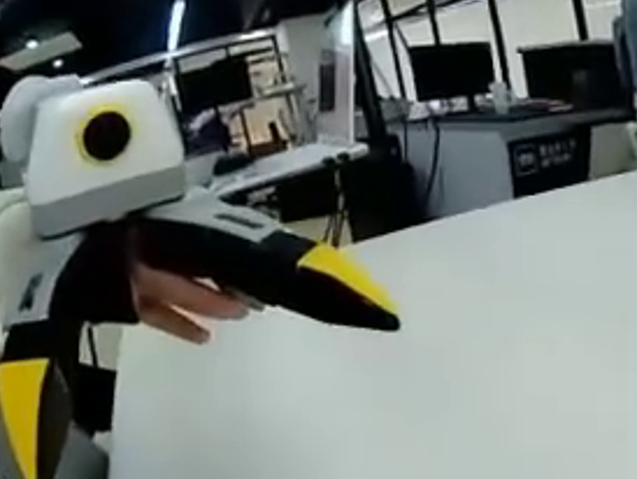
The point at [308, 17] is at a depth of 490.3 centimetres.
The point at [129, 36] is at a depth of 461.5 centimetres.
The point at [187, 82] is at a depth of 340.6 centimetres.
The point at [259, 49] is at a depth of 482.5 centimetres.
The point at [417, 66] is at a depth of 254.3 centimetres.
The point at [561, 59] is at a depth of 278.1 centimetres.
